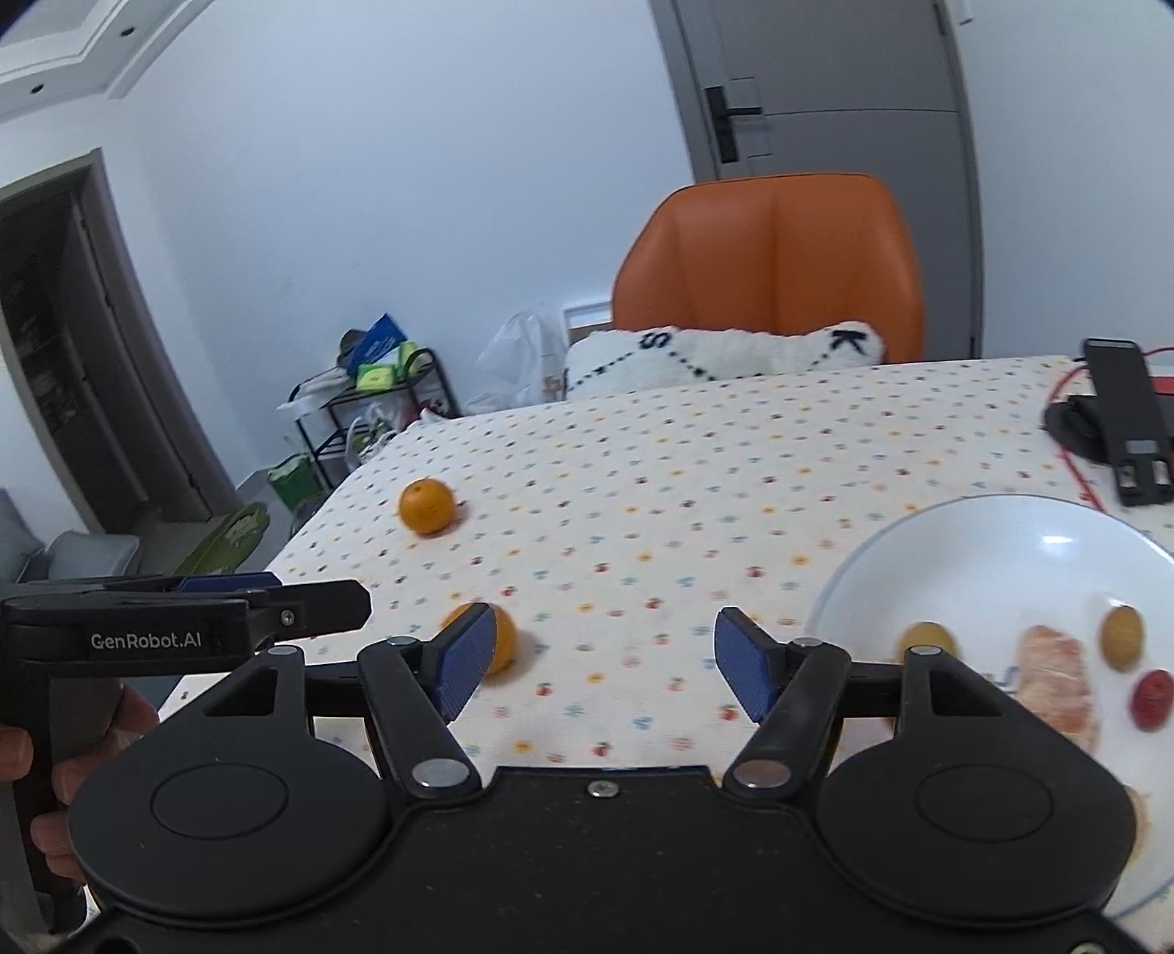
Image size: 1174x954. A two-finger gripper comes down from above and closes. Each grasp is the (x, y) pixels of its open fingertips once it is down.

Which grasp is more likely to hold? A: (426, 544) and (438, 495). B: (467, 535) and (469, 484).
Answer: A

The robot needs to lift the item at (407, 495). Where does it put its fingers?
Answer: [[404, 547], [459, 490]]

